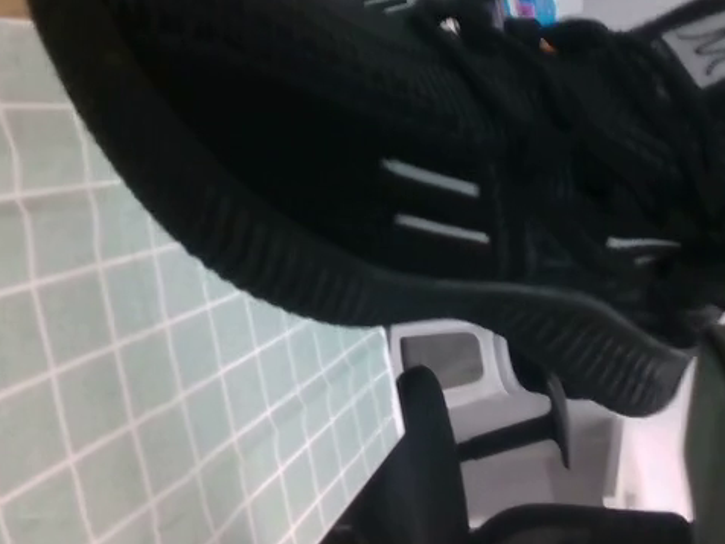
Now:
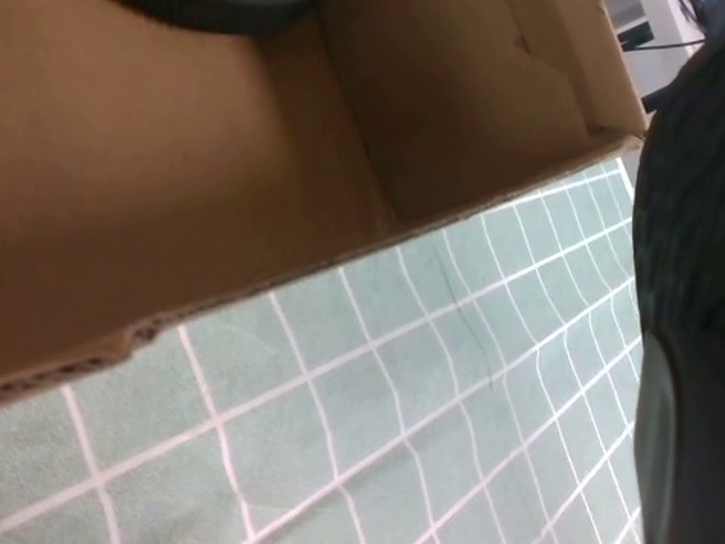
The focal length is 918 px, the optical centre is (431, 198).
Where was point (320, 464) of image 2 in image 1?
out of view
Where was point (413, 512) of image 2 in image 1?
[10, 264]
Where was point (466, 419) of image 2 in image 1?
[92, 208]
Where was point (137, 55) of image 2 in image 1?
out of view
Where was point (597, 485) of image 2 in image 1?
[227, 310]
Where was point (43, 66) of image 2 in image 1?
out of view
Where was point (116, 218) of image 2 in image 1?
out of view
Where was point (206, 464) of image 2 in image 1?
out of view
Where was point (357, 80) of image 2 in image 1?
out of view
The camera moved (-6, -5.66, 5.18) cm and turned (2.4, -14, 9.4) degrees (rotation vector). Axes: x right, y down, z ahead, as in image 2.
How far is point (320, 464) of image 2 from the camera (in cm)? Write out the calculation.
Same point in image 1: out of view, so can't triangulate
Estimated depth ≈ 31.5 cm
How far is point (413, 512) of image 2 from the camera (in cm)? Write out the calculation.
Same point in image 1: (10, 264)
Lens distortion: small
Corrected for the turn = (10, 264) rotated by (-2.4, 14, -9.4) degrees = (274, 342)
Shift in y = 342 − 512 = -170 px
Pixels from centre = 342 − 198 = 144 px
Depth = (focal length × move down − pixels from centre × move ahead) ÷ shift = (918 × (-5.66) − 144 × 5.18) ÷ (-170) = (-5195.88 − 745.92) ÷ (-170) = -5941.8 ÷ (-170) = 35.0 cm
